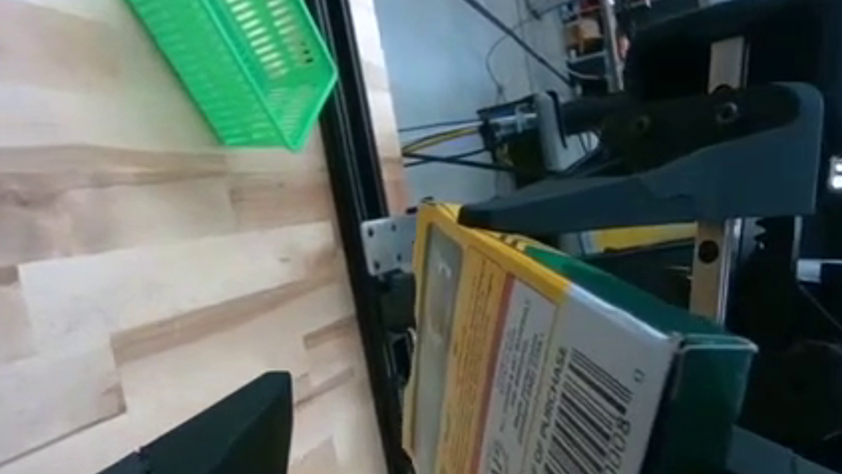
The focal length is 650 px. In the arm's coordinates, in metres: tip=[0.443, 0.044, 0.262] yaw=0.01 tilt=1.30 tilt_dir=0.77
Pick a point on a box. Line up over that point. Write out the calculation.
Box: at (576, 387)
Spot straight below the gripper: (445, 399)
Gap right in the image ≈ -0.017 m, ignoring height (the point only appears right of the landing spot because of the viewpoint)
Gap up in the image ≈ -0.004 m
Image right, in the arm's axes = (cos(yaw), sin(yaw)) = (cos(0.01), sin(0.01)) = (1.000, 0.010)
Image up, in the arm's axes = (-sin(yaw), cos(yaw)) = (-0.010, 1.000)
Move = gap right * image right + gap up * image up = -0.017 * (1.000, 0.010) + (-0.004) * (-0.010, 1.000) = (-0.017, -0.004) m
New position = tip + move = (0.443, 0.044) + (-0.017, -0.004) = (0.426, 0.040) m
Distance to move = sqrt((-0.017)^2 + (-0.004)^2) = 0.017 m
Lined up already (within 0.02 m)? 0.017 < 0.02, so yes
